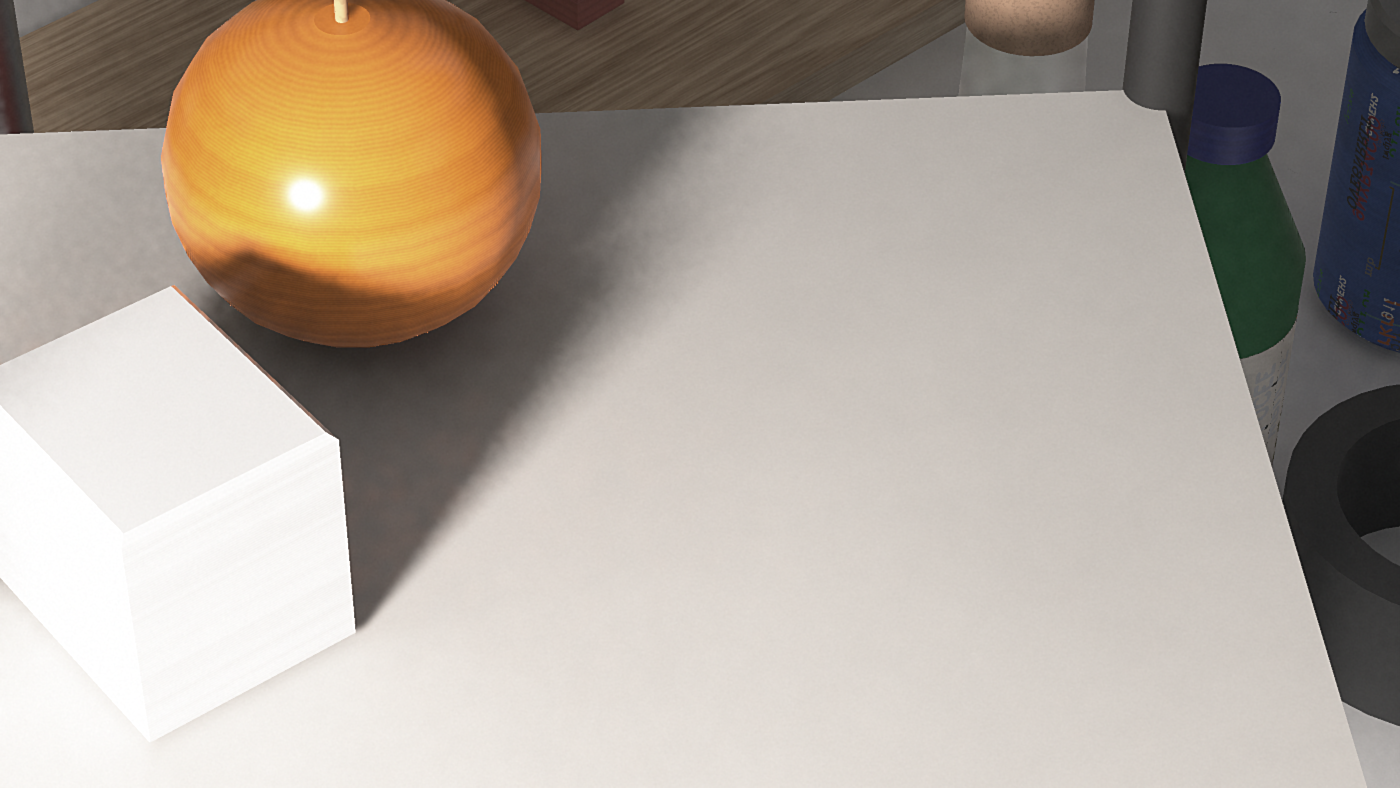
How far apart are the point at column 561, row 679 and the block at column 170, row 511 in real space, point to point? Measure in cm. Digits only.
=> 7.9
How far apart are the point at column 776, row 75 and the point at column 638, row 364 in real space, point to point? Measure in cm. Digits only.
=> 59.3
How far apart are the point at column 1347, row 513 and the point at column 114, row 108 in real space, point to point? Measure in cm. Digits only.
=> 46.1
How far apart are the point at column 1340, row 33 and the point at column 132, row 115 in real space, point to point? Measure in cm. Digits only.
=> 45.3
